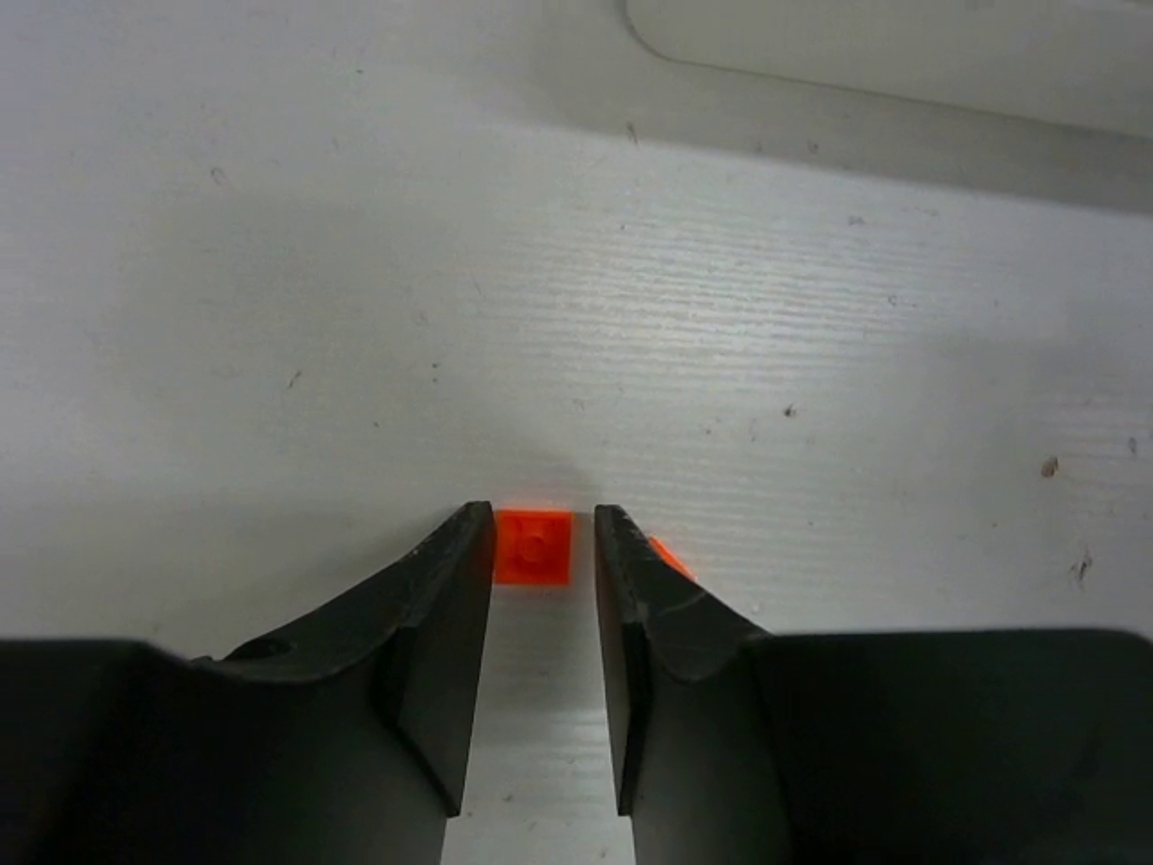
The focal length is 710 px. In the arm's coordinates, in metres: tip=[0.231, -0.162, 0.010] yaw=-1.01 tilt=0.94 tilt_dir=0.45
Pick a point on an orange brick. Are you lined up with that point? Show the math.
Orange brick: at (534, 548)
Spot straight below the gripper: (551, 518)
Gap right in the picture: about -0.004 m
Gap up in the picture: about -0.007 m
Picture right, in the arm's axes = (cos(yaw), sin(yaw)) = (cos(-1.01), sin(-1.01)) = (0.532, -0.847)
Picture up, in the arm's axes = (-sin(yaw), cos(yaw)) = (0.847, 0.532)
Move = gap right * picture right + gap up * picture up = -0.004 * (0.532, -0.847) + (-0.007) * (0.847, 0.532) = (-0.008, 0.000) m
New position = tip + move = (0.231, -0.162) + (-0.008, 0.000) = (0.223, -0.162) m
Length of the move = sqrt((-0.008)^2 + 0.000^2) = 0.008 m
Lined up (within 0.02 m)? 0.008 < 0.02, so yes
